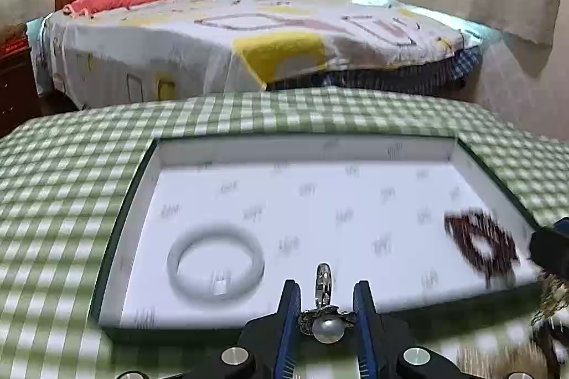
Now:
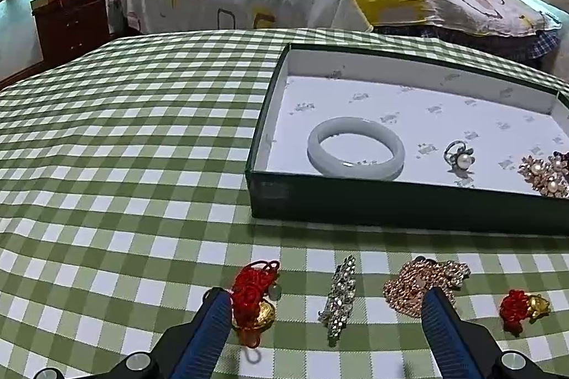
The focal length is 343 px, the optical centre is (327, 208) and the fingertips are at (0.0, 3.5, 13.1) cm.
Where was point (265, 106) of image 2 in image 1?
[120, 225]
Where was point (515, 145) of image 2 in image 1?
[398, 216]
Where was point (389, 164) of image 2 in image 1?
[246, 277]
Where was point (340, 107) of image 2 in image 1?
[206, 207]
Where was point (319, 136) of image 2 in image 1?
[179, 249]
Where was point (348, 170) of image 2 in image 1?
[202, 292]
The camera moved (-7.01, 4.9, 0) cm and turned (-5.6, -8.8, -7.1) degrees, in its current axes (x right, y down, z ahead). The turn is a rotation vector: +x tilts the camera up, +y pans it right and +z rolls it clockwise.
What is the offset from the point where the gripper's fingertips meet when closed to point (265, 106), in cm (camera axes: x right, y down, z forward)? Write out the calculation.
Match in image 1: (120, 225)
Lens distortion: too large to triangulate
Depth ~ 22.0 cm
Right of the camera ~ -4.1 cm
Down from the camera ~ -6.8 cm
Offset = (right, down, depth) - fingertips = (-4.1, -6.8, 22.0) - (0.0, 3.5, 13.1) = (-4.1, -10.3, 8.9) cm
Is that point where the fingertips would close? no
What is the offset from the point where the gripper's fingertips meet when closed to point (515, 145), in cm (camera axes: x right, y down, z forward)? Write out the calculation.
Match in image 1: (398, 216)
Lens distortion: too large to triangulate
Depth ~ 28.6 cm
Right of the camera ~ 17.8 cm
Down from the camera ~ -5.9 cm
Offset = (right, down, depth) - fingertips = (17.8, -5.9, 28.6) - (0.0, 3.5, 13.1) = (17.8, -9.4, 15.5) cm
Is that point where the fingertips would close? no
